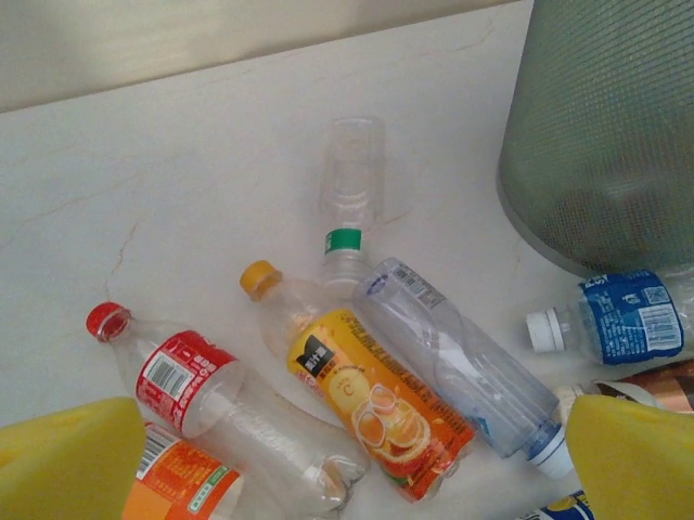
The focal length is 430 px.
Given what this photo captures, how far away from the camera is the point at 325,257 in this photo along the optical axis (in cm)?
35.2

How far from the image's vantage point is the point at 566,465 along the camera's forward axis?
260mm

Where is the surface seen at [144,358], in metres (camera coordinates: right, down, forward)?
(-0.145, 0.070, 0.303)

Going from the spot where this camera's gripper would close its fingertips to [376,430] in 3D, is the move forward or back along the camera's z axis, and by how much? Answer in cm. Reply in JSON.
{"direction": "forward", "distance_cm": 16.9}

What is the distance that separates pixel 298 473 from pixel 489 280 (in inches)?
8.46

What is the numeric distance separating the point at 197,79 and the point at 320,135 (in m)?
0.19

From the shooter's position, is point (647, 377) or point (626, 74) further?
point (647, 377)

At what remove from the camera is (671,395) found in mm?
267

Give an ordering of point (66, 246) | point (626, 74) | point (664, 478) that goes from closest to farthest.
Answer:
point (664, 478), point (626, 74), point (66, 246)

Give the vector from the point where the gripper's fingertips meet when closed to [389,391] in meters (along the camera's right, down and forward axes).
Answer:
(0.025, 0.049, 0.175)

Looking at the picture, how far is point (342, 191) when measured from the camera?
36.0 centimetres

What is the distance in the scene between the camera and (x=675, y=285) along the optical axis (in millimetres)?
283

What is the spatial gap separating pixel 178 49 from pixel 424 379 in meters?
0.48

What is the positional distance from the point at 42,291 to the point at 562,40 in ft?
1.53

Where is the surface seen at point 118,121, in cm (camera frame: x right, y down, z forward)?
(-27.0, -16.3, 50.0)

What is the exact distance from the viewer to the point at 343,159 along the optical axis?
37.4 cm

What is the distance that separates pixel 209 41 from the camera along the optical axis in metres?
0.51

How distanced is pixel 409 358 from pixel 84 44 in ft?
1.65

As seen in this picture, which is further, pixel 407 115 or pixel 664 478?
pixel 407 115

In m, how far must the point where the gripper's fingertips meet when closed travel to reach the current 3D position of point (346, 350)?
0.19

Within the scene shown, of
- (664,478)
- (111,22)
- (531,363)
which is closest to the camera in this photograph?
(664,478)

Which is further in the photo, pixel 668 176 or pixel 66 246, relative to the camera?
pixel 66 246

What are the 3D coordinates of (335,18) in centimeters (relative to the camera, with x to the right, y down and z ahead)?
(-1.5, -29.7, 52.2)

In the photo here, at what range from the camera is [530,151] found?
0.32 meters

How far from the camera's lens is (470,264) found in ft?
1.22

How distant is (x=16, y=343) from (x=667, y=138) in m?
0.51

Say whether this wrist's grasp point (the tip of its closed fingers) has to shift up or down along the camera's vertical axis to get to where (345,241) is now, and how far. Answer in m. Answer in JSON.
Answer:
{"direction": "up", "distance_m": 0.050}
